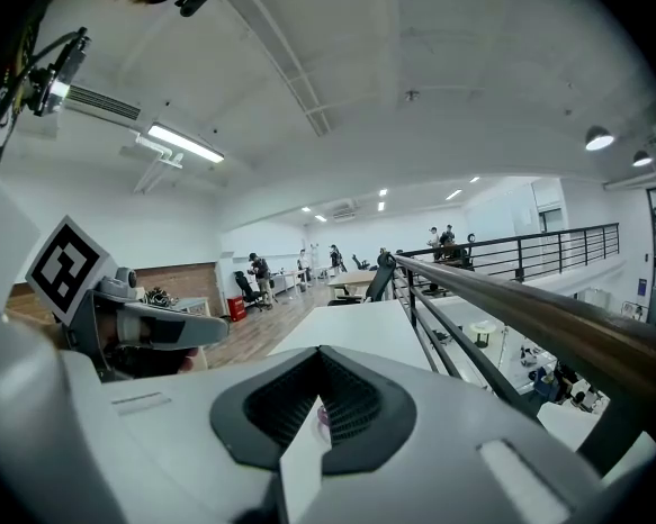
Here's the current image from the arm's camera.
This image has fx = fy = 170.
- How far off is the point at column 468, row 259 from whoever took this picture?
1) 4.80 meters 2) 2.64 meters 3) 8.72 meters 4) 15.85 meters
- 2) 2.64 meters
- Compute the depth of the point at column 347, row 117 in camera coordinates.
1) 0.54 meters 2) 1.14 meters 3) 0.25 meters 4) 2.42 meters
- 4) 2.42 meters
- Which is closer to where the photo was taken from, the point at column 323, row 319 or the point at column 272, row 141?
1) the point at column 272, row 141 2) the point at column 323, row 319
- 2) the point at column 323, row 319
